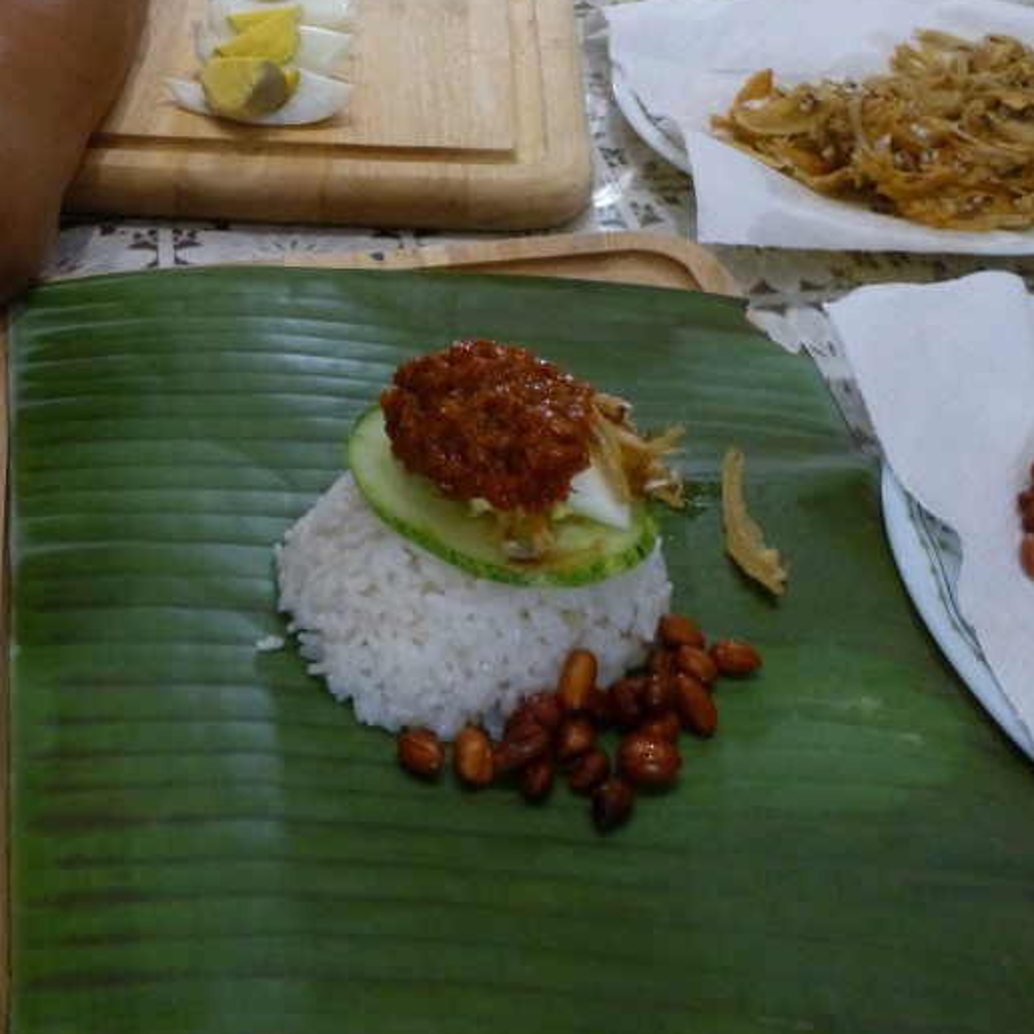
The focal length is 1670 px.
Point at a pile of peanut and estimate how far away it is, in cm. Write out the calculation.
Pixel: (598, 724)
Edge pixels: (413, 774), (758, 666)
Size in the image = √((758 − 413)² + (774 − 666)²) = 362 px
Real size ≈ 10.1 cm
Depth = focal length × real size ÷ size in the image = 1670 × 10.1 ÷ 362 = 46.6 cm
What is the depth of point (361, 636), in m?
0.47
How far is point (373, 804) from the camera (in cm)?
45.0
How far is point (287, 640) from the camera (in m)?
0.48
